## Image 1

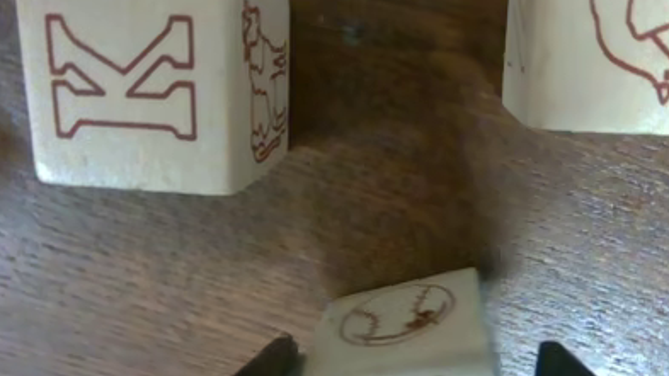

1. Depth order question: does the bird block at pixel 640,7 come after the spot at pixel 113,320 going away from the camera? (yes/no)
No
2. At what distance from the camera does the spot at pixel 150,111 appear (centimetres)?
8.0 centimeters
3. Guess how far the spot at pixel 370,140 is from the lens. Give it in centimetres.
10.7 centimeters
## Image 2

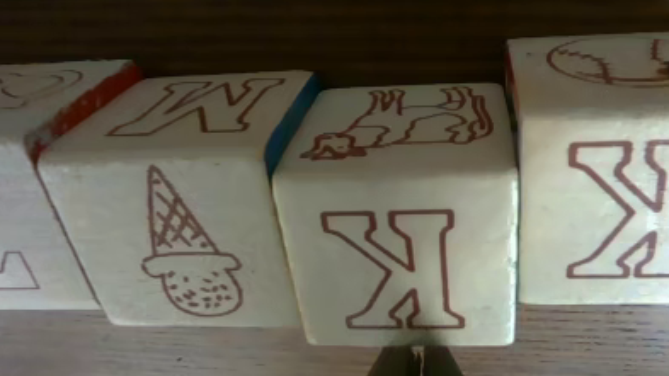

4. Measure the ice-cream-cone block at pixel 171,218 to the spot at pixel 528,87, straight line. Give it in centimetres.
4.8 centimeters
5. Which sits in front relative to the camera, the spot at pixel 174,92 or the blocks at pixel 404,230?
The blocks at pixel 404,230
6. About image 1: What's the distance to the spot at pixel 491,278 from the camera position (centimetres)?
11.0 centimeters
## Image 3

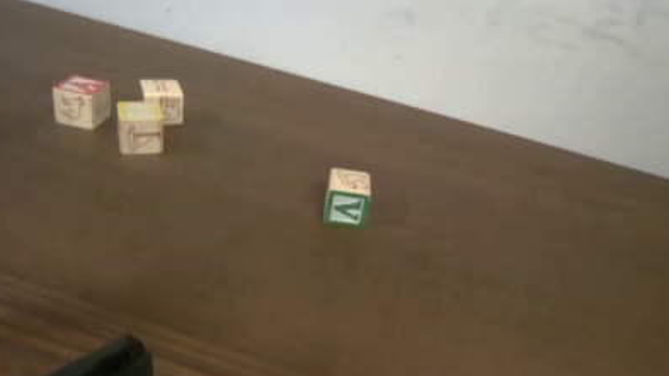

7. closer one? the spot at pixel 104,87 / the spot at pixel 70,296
The spot at pixel 70,296
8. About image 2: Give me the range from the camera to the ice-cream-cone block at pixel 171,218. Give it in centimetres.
7.6 centimeters
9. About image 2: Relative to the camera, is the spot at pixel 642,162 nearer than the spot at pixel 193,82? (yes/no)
Yes
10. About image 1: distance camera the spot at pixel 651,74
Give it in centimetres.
6.7 centimeters
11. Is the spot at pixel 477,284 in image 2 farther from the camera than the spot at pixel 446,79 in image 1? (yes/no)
No
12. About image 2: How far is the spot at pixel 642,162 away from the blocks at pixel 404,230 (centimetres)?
2.9 centimeters
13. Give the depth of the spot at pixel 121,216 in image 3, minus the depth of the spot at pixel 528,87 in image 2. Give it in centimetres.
32.4 centimeters
